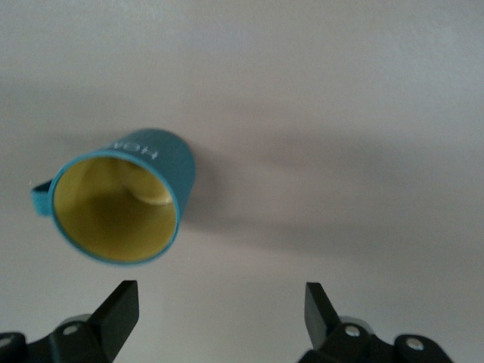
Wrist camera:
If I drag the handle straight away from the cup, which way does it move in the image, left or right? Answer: left
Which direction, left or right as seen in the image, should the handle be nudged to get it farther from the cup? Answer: left
